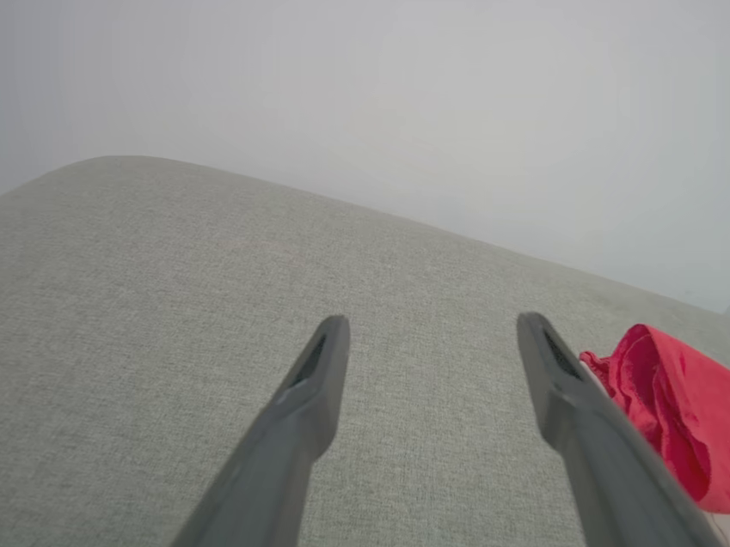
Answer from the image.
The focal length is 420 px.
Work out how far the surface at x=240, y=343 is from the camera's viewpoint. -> 278 mm
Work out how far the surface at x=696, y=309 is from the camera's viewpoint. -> 432 mm
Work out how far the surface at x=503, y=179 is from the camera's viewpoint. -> 647 mm
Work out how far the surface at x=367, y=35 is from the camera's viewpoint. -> 559 mm
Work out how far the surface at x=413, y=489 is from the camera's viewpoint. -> 222 mm
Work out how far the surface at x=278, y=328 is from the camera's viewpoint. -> 294 mm
